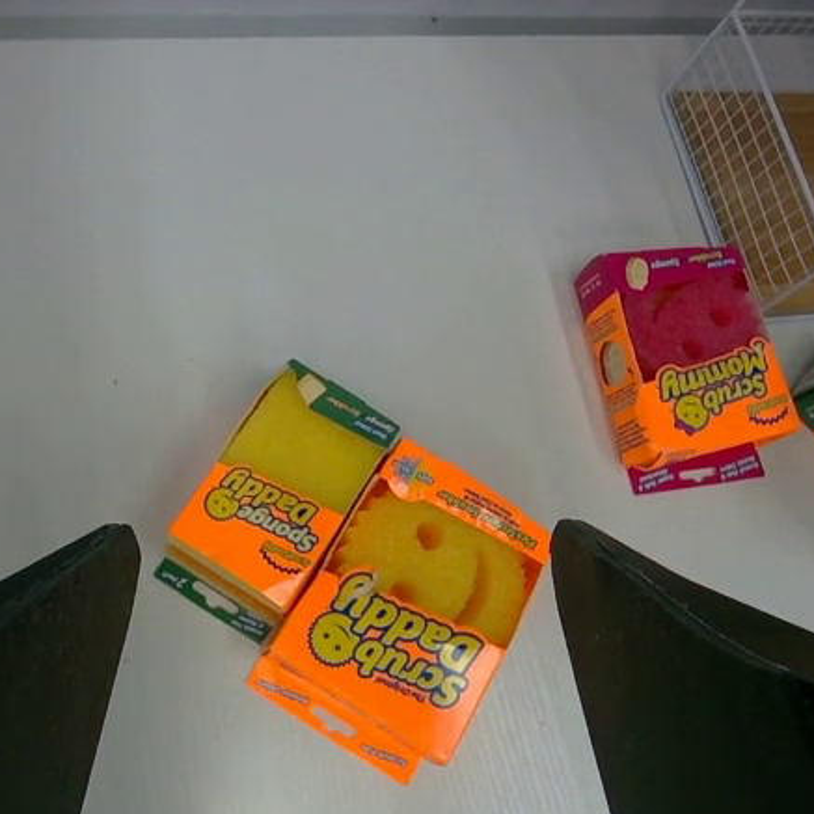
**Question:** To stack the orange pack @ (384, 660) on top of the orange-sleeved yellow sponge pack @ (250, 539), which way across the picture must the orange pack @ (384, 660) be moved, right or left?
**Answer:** left

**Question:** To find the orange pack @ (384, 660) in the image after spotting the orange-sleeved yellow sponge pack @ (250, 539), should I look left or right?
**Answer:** right

